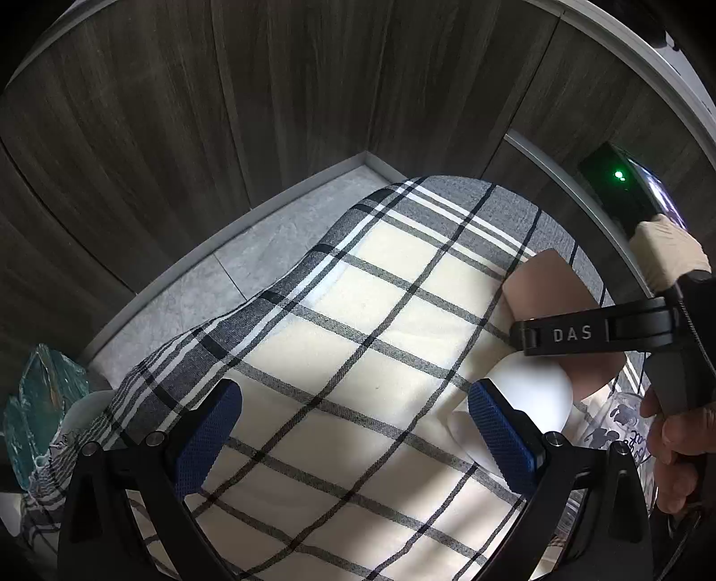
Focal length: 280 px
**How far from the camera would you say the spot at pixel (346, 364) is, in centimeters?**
17.7 cm

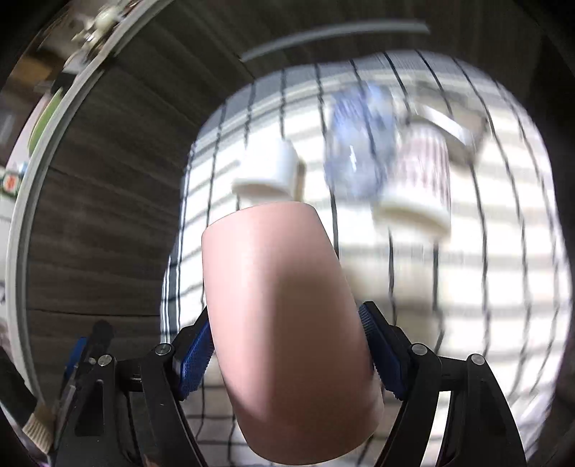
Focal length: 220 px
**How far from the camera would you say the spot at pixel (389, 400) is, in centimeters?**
16.8 cm

